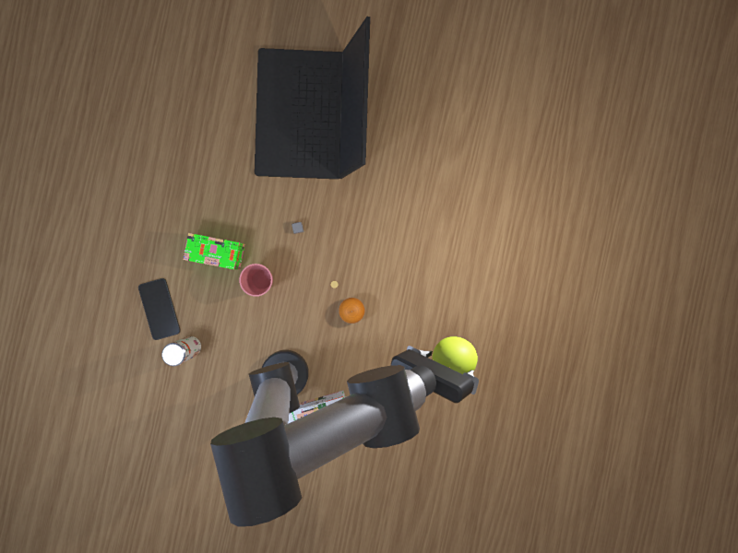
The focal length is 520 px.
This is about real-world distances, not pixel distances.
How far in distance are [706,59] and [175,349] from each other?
4.958 ft

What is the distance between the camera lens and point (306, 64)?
51.44 inches

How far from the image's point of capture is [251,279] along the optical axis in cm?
130.5

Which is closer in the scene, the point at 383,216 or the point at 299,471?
the point at 299,471

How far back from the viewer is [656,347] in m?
1.36

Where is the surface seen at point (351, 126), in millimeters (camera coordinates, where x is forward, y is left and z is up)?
(1210, 39, 347)

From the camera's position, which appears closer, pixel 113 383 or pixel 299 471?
pixel 299 471

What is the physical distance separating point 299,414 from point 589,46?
118.3cm

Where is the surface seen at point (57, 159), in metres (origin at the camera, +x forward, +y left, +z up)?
(1.297, 0.772, 0.289)

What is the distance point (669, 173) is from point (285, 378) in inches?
43.27

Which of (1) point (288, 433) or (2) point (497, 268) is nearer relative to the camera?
(1) point (288, 433)

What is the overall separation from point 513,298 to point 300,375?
574 millimetres

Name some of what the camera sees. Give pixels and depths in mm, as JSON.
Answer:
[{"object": "laptop", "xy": [313, 111], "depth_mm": 1309}, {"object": "cup", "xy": [255, 279], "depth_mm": 1314}, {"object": "box", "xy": [213, 252], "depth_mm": 1245}, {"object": "can", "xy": [181, 350], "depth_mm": 1179}]

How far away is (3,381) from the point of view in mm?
1295

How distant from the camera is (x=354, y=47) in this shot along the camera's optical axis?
1.21 m

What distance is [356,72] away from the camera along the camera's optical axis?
1187 millimetres

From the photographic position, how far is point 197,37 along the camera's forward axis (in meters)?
1.31

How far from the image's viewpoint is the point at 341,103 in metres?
1.30
